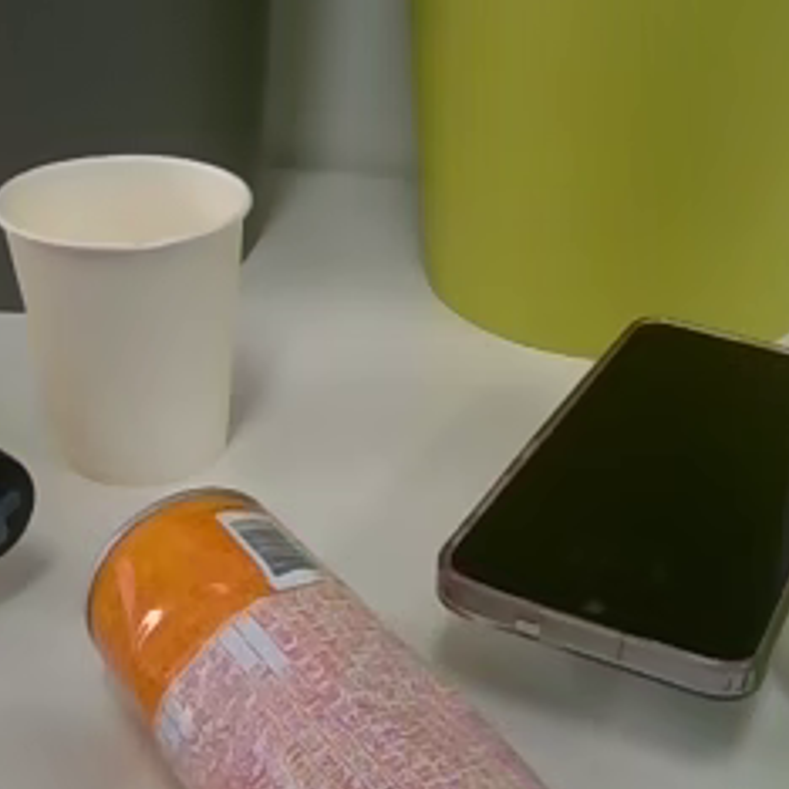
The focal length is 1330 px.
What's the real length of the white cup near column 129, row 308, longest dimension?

~9.9 centimetres

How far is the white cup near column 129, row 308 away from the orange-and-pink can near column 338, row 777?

~17.2 centimetres

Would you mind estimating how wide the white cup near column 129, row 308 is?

~5.9 centimetres

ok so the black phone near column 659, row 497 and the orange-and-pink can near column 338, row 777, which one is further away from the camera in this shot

the black phone

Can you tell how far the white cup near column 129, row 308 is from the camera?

~36.0 centimetres

